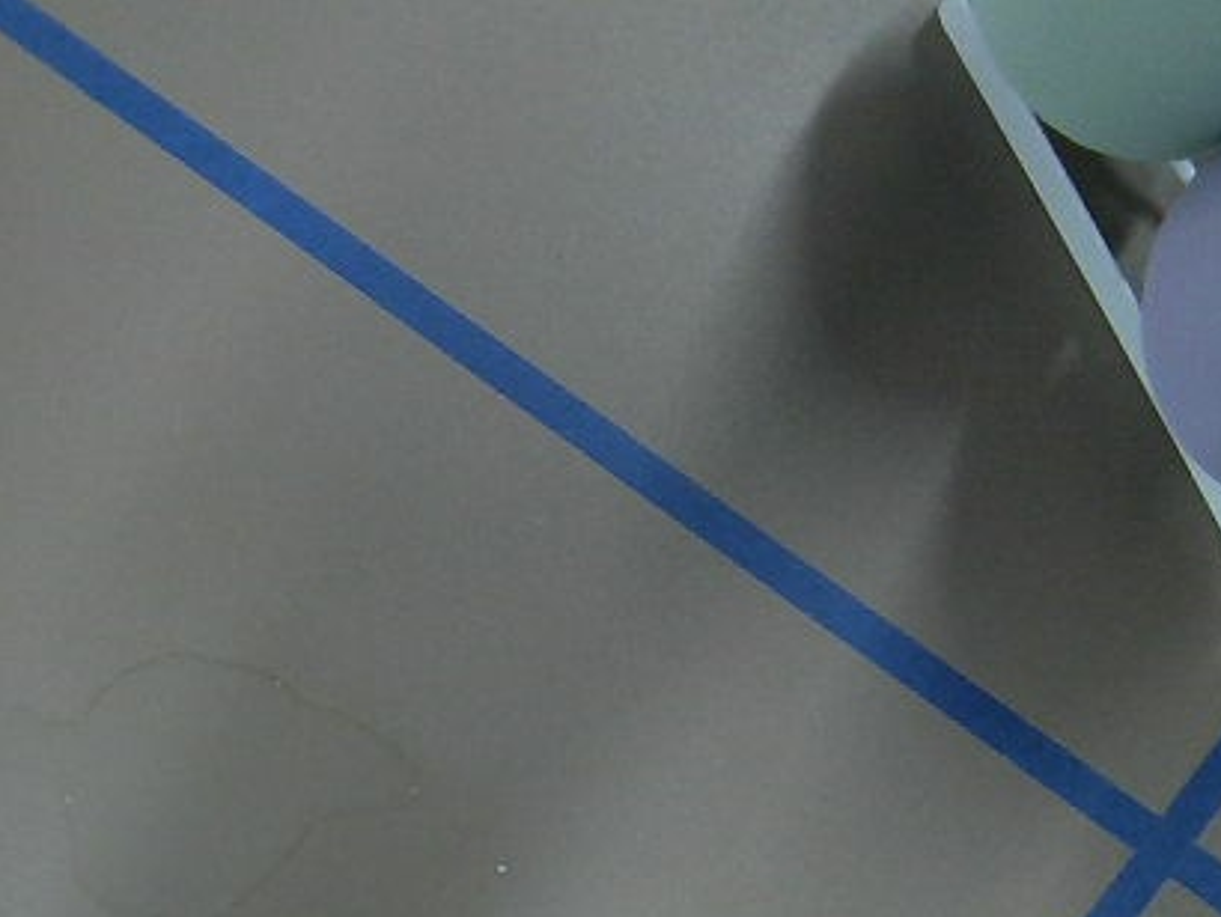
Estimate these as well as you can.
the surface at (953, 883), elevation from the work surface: 0.0 centimeters.
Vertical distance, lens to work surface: 32.9 centimeters.
